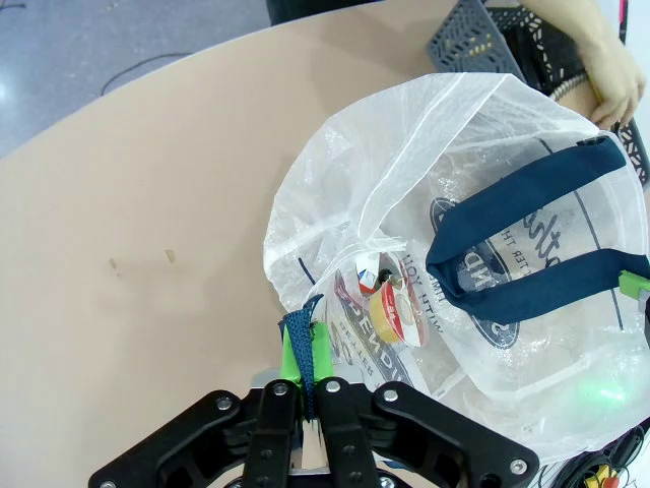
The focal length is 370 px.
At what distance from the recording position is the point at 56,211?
0.978ft

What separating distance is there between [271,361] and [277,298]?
2.42 inches

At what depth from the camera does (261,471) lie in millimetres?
70

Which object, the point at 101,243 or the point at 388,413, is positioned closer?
the point at 388,413

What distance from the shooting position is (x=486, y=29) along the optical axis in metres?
0.288

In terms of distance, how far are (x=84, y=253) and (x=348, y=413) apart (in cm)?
32.1

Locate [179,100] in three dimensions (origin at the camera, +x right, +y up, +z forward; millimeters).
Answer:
(-149, 152, 336)

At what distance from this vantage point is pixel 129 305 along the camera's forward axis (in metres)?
0.312

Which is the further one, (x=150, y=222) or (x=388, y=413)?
(x=150, y=222)

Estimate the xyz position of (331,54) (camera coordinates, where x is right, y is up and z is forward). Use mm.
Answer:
(8, 221, 378)

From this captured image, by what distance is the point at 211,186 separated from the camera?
0.339 metres

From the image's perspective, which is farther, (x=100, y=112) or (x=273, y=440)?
(x=100, y=112)

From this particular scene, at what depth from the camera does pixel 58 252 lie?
29.7 cm

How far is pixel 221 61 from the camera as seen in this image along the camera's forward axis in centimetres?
34.9

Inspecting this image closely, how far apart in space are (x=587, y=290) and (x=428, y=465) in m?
0.184

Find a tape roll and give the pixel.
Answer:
(385, 299)

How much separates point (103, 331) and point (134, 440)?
0.115 m

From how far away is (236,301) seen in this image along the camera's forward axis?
0.337 m
